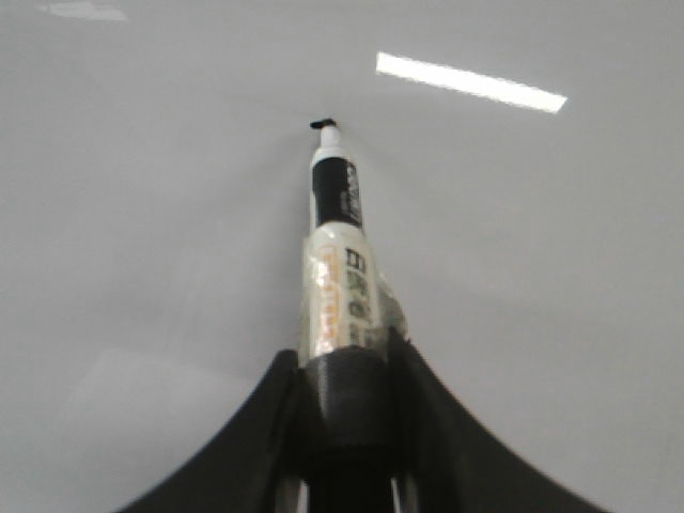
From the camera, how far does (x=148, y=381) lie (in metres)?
0.213

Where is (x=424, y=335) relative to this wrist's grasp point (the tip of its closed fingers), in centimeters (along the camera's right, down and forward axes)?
(2.9, 0.2, 8.2)

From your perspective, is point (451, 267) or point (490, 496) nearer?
point (490, 496)

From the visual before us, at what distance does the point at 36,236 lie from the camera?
0.209 meters

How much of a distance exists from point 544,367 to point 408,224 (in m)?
0.072

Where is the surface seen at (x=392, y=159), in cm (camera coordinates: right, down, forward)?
(2.0, -3.1, 19.4)

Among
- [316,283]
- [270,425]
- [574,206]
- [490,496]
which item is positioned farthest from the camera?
[574,206]

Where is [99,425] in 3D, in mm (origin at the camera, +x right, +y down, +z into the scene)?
(-100, 76, 221)

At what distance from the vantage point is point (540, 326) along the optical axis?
0.628ft

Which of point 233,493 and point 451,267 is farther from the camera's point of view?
point 451,267

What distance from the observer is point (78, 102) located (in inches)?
7.74

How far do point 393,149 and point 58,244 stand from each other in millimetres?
135

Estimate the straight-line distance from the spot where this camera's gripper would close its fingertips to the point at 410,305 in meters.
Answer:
0.085

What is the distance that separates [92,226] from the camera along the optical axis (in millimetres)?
205

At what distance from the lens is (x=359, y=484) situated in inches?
3.63

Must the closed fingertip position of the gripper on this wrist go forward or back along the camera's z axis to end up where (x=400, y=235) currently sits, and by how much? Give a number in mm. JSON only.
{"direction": "forward", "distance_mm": 79}

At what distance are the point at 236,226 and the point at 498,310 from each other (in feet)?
0.336

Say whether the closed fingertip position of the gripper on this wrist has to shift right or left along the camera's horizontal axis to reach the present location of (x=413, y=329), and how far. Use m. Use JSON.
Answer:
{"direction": "right", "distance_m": 0.025}

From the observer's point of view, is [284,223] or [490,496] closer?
[490,496]

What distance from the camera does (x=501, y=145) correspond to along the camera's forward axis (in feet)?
0.608

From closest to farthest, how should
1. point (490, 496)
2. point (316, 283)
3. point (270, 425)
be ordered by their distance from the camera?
point (490, 496) → point (270, 425) → point (316, 283)

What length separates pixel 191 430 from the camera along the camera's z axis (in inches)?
8.47

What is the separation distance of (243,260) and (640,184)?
0.143 meters

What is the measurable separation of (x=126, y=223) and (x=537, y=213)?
15.2cm

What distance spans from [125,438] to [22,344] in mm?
56

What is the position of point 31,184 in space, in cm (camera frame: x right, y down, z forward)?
(-11.8, -2.3, 20.4)

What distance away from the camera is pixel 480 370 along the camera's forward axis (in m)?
0.197
